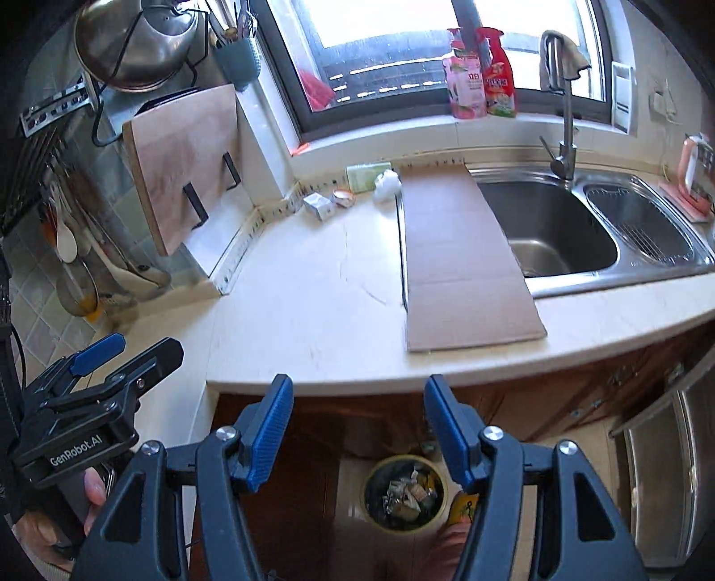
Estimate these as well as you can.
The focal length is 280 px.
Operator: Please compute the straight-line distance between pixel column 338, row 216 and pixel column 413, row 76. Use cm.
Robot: 51.2
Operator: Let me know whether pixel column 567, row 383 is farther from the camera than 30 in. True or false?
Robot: false
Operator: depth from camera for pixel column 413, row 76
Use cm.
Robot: 56.8
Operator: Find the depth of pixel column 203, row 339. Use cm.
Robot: 42.4
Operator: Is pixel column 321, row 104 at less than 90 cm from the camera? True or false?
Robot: true
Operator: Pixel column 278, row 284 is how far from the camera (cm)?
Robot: 45.8
